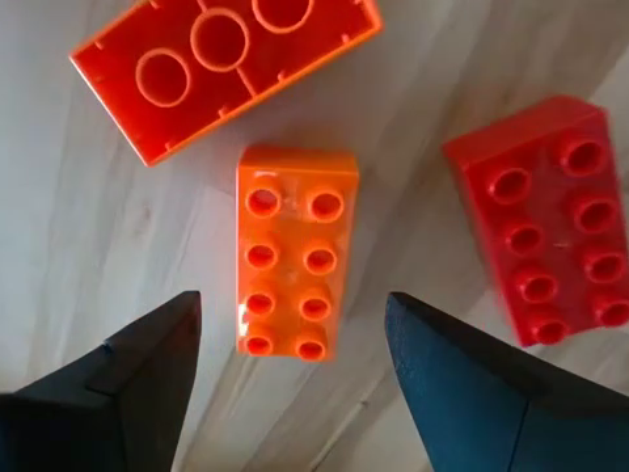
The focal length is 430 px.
After a vertical cut through the gripper's center, which piece, right or left, should I keep to hold on to the red block at x=535, y=163?
right
In pixel coordinates, is x of the orange-red studded block at x=295, y=184 minus x of the red block at x=535, y=163 negative or positive?
negative
